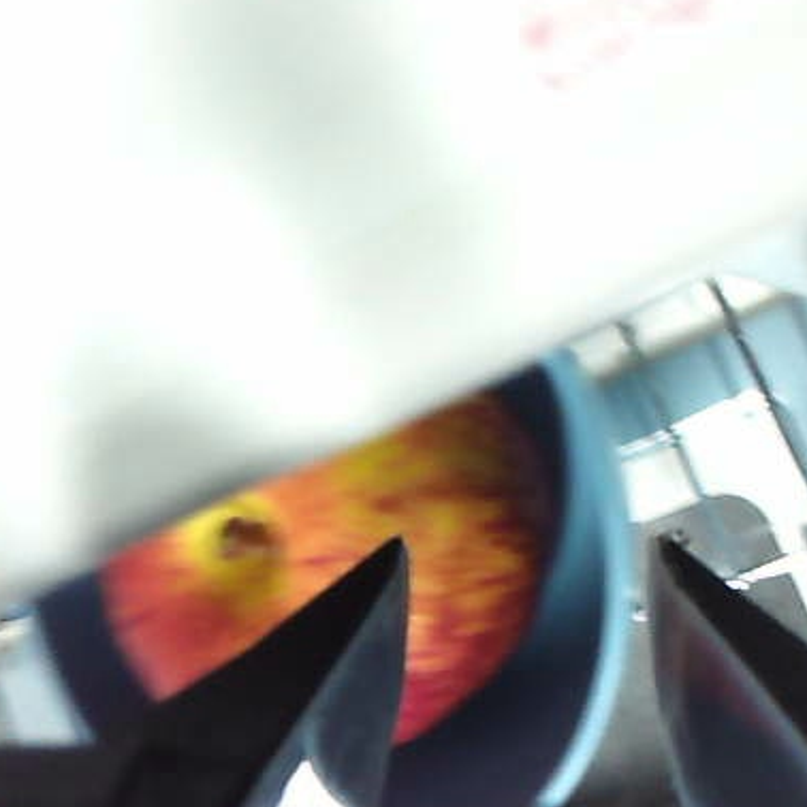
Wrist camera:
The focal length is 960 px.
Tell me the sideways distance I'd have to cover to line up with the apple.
left 1.3 cm
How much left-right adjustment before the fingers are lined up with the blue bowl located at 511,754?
left 0.4 cm
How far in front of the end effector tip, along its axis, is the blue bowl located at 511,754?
1.0 cm
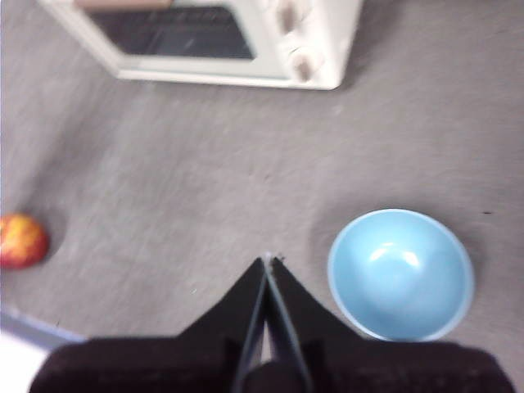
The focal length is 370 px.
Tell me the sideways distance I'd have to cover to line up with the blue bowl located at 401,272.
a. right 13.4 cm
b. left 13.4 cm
a
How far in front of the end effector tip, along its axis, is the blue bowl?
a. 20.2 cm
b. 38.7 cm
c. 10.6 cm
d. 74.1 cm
a
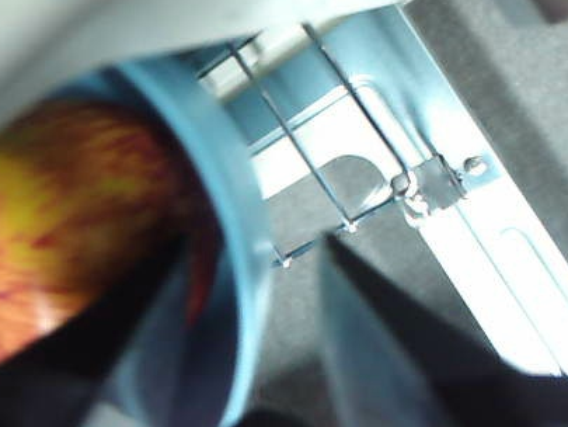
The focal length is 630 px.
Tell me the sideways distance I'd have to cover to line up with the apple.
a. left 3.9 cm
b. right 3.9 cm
a
